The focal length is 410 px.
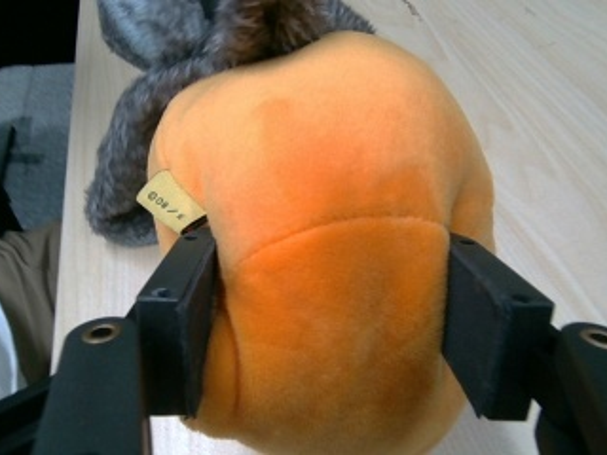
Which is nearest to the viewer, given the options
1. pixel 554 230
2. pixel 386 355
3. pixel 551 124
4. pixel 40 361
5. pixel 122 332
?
pixel 122 332

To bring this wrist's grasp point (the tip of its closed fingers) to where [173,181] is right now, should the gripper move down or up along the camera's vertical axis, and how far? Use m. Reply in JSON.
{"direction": "up", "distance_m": 0.018}

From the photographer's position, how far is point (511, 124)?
0.249 m

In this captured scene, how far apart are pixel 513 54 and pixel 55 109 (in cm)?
142.9

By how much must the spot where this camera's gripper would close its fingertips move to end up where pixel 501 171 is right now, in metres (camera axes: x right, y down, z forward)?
(0.103, -0.037, 0.114)

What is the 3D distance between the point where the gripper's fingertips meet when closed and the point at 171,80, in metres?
0.072

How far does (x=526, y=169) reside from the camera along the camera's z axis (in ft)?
0.745

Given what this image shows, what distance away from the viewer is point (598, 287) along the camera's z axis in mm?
186

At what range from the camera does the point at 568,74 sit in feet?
0.899

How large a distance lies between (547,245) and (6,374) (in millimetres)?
311

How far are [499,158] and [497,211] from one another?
3.8cm

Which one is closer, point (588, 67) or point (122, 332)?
point (122, 332)

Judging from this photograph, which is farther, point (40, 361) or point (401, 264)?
point (40, 361)

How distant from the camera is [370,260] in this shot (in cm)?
8.1

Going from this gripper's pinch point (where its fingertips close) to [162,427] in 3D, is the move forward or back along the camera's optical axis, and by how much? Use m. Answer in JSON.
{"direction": "forward", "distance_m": 0.040}

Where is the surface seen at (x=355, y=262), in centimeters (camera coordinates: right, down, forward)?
(1.0, 0.7, 8.0)

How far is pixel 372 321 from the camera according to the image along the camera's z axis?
8.2 centimetres

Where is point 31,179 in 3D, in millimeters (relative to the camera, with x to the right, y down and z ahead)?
(-781, -139, 1137)

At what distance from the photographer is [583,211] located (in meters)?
0.210

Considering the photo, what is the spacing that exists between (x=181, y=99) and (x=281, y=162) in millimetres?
61

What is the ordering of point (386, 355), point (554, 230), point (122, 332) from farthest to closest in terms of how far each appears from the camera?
point (554, 230) > point (386, 355) > point (122, 332)

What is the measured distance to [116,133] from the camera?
0.480 feet

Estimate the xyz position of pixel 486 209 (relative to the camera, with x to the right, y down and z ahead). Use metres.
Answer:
(0.049, -0.005, 0.113)

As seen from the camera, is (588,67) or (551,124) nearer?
(551,124)

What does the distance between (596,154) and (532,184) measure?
1.80 inches

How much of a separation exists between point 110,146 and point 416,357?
12.9cm

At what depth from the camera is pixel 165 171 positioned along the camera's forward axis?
10.1 cm
